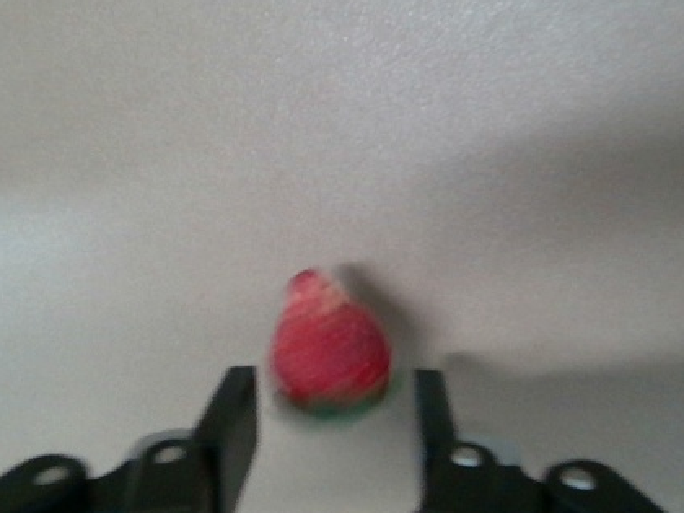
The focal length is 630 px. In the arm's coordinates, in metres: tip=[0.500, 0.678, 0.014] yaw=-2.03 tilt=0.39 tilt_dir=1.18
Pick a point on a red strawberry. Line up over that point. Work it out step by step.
Red strawberry: pixel (329, 355)
Going straight down, the gripper lands at: (337, 404)
Error right in the image ≈ 0.003 m
Error up in the image ≈ 0.017 m
Image right, in the arm's axes = (cos(yaw), sin(yaw)) = (cos(-2.03), sin(-2.03)) = (-0.443, -0.896)
Image up, in the arm's axes = (-sin(yaw), cos(yaw)) = (0.896, -0.443)
Move = error right × image right + error up × image up = 0.003 × (-0.443, -0.896) + 0.017 × (0.896, -0.443) = (0.014, -0.010) m
Goal = tip + move = (0.500, 0.678) + (0.014, -0.010) = (0.514, 0.668) m
Distance to move = √(0.014² + (-0.010)²) = 0.017 m
Lined up already (within 0.02 m)? 0.017 < 0.02, so yes
